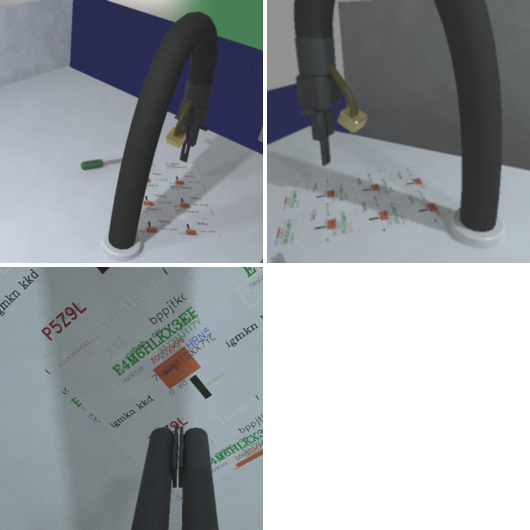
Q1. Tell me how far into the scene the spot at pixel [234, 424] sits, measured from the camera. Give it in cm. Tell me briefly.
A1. The spot at pixel [234, 424] sits 19.1cm from the camera.

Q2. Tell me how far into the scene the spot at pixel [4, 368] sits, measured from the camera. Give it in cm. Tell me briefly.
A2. The spot at pixel [4, 368] sits 20.0cm from the camera.

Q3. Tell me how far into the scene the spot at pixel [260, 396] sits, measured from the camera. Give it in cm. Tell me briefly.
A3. The spot at pixel [260, 396] sits 17.7cm from the camera.

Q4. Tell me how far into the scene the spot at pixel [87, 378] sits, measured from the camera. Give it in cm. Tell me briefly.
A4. The spot at pixel [87, 378] sits 19.3cm from the camera.

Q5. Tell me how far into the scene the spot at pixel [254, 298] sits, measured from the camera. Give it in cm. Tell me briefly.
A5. The spot at pixel [254, 298] sits 15.1cm from the camera.

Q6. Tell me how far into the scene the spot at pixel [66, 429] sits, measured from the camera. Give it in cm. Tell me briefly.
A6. The spot at pixel [66, 429] sits 21.6cm from the camera.

